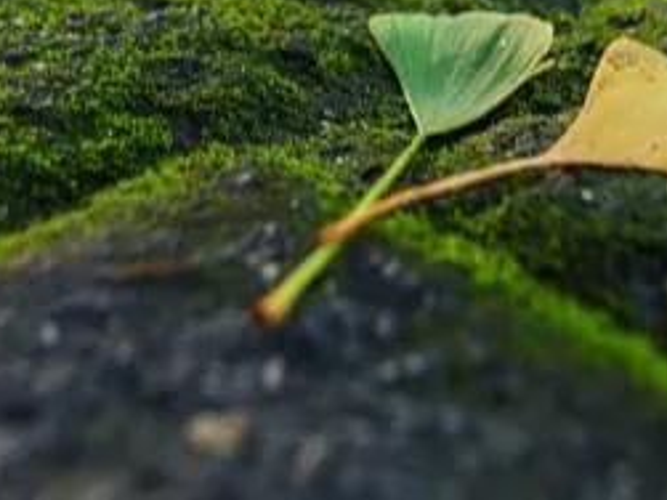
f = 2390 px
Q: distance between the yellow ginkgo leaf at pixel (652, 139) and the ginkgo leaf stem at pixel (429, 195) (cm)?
4
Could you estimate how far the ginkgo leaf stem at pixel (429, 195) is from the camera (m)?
0.35
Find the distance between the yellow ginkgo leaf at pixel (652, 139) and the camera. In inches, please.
14
